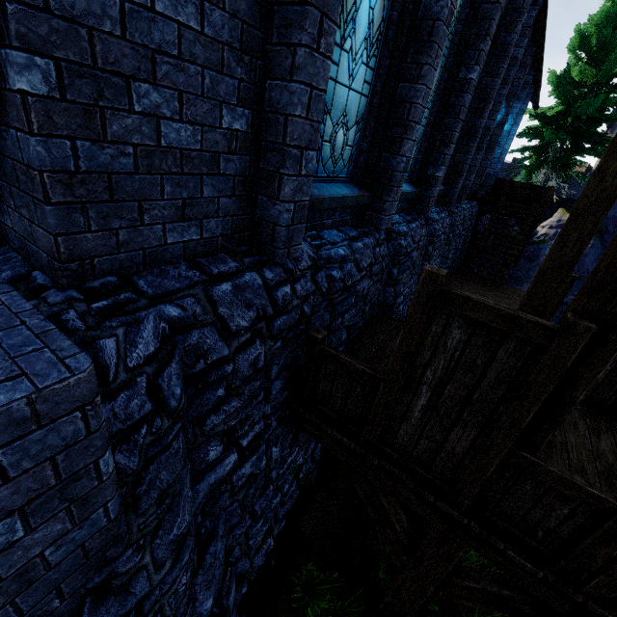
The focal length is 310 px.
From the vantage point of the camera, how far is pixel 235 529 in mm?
3537

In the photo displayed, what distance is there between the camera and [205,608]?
279 centimetres

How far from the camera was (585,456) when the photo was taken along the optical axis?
13.2 feet

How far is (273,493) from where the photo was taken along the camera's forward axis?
13.5 feet

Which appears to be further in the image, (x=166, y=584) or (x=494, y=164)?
(x=494, y=164)

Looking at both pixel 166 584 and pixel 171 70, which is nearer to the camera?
pixel 171 70

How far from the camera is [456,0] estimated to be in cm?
436

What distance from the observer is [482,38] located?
628 centimetres

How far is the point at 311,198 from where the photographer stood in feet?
12.6

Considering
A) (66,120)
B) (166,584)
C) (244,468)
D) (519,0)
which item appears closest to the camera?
(66,120)

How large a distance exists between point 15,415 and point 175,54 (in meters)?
2.34

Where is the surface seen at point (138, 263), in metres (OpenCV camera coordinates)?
(-1.37, -0.36, 2.49)

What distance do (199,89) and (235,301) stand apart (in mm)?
1676

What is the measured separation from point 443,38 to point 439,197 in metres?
6.08

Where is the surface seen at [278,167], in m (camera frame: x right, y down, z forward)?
(-0.29, -1.35, 2.94)

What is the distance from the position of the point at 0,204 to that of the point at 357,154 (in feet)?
14.0

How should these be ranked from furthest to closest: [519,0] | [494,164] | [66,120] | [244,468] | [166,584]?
[494,164] > [519,0] > [244,468] > [166,584] > [66,120]

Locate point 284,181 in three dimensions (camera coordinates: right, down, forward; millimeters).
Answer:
(-226, -1214, 2953)

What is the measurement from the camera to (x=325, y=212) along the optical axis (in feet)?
15.0

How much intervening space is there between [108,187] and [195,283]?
0.92 meters

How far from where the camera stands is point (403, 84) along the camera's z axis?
4.73 m

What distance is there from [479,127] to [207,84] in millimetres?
9655

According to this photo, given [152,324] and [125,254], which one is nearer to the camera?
[152,324]
